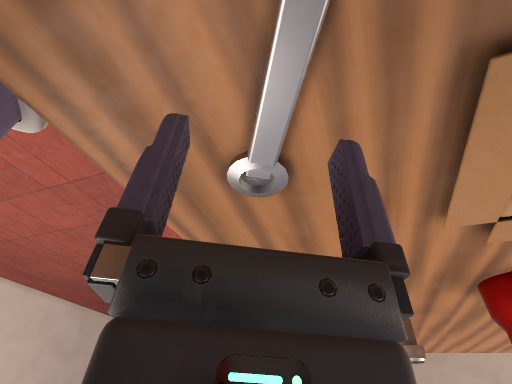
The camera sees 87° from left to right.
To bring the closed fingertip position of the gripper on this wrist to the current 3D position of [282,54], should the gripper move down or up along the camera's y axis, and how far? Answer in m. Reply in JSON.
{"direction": "up", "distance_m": 0.061}

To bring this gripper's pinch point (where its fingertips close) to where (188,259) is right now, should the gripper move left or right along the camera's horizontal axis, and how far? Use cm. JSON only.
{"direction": "left", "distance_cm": 2.0}

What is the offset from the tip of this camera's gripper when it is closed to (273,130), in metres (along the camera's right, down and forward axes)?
(0.010, -0.024, 0.085)

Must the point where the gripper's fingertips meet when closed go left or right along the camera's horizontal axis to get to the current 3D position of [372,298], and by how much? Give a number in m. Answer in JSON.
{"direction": "right", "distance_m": 0.026}

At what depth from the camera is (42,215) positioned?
2.00m

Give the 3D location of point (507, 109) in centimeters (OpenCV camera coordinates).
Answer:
(17.1, -5.6, 18.3)

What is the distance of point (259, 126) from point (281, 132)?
0.02 m

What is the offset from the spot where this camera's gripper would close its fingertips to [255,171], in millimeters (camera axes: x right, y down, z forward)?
(-4, 5, 123)

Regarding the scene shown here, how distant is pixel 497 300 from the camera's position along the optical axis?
16.35 inches

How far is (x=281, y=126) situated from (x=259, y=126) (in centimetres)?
1.7

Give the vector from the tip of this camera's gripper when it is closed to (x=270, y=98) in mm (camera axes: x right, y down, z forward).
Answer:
(7, -42, 63)

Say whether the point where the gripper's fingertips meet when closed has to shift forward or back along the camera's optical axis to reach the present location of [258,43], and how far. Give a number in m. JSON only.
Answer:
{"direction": "forward", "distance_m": 0.044}

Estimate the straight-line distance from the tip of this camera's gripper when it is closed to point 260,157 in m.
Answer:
0.11

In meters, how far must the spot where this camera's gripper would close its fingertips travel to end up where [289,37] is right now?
0.08

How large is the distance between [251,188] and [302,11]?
6.40 inches

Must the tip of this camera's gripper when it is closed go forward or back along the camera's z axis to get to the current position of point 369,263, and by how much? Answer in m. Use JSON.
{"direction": "back", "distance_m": 0.054}

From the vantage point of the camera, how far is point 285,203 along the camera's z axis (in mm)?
305

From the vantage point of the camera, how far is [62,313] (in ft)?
12.11

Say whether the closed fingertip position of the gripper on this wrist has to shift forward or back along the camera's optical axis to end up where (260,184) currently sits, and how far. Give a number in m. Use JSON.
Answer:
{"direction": "forward", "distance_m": 0.150}

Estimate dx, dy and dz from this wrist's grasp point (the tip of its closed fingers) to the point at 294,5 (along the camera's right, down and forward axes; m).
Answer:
(0.018, -0.077, 0.019)
